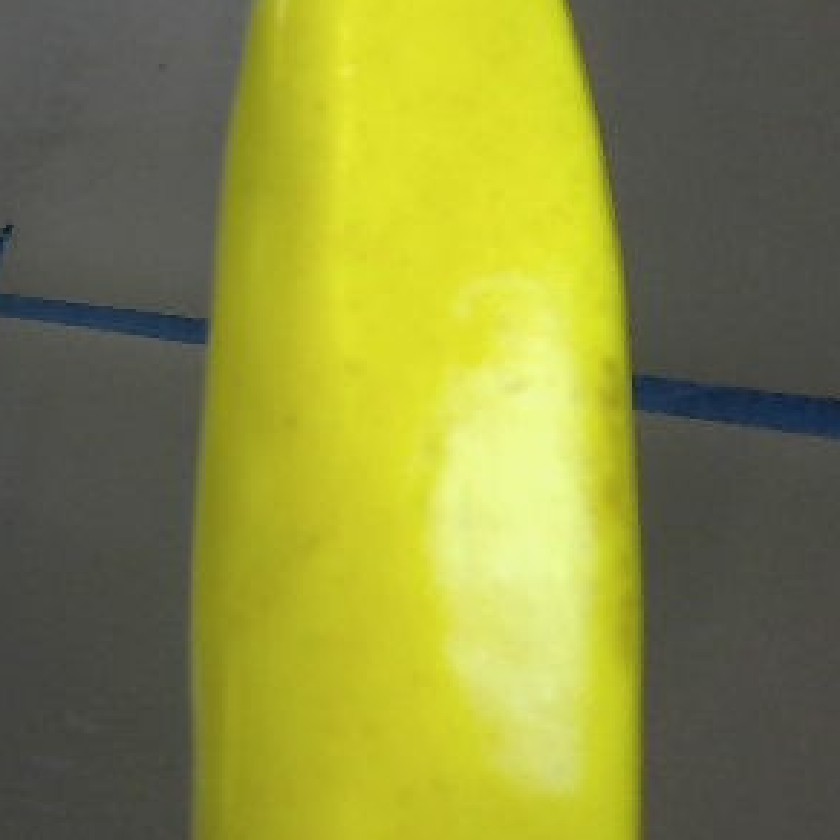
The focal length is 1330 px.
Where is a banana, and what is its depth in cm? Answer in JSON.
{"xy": [420, 587], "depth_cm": 9.6}
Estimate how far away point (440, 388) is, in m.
0.10
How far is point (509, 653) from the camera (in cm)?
9.5
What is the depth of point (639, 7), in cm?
41.7
